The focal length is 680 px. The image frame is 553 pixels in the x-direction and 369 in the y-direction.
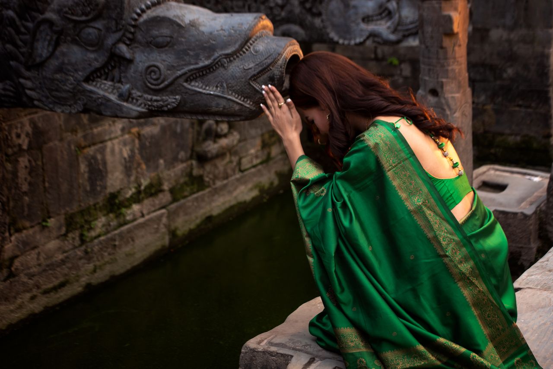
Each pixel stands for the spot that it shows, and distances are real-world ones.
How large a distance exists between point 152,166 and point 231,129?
108 cm

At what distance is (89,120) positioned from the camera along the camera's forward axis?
4.70 m

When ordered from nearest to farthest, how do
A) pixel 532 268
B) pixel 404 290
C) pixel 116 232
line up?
pixel 404 290
pixel 532 268
pixel 116 232

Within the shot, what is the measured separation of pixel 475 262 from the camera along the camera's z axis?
8.39 ft

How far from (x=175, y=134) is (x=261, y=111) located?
9.59ft

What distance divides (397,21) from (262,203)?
2.18m

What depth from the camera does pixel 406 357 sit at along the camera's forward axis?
246cm

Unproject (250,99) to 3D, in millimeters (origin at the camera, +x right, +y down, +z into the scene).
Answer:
(-104, -341, 2713)

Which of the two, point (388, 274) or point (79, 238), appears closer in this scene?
point (388, 274)

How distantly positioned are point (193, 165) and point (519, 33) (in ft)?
11.7

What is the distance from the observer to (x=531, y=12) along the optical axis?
22.0ft

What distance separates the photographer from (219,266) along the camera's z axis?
533 centimetres

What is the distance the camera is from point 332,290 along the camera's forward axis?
8.39ft

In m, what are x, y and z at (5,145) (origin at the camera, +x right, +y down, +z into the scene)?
(-1.62, -0.23, 4.06)

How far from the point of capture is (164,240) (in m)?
5.54

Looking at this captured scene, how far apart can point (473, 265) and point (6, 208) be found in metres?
2.86

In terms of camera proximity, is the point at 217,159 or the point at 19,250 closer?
the point at 19,250

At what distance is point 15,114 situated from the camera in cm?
411

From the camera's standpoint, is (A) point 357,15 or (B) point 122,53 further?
(A) point 357,15

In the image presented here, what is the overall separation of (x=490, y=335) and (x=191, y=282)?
2.87 m

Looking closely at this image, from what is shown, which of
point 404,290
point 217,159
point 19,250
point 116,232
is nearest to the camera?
point 404,290

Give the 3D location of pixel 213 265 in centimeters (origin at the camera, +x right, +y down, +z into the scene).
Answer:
(-50, 64, 536)

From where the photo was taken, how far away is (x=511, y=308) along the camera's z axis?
9.16 ft
